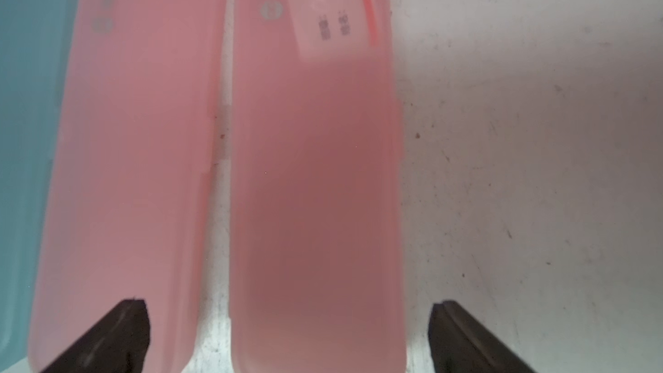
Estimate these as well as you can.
What's the depth to the pink case at pixel 131,180? In centimetres, please. Answer: 15.0 centimetres
In the wrist view, how should the gripper be shifted to sit in line with the pink case at pixel 131,180? In centimetres, please. Answer: Left 8.1 centimetres; up 0.6 centimetres
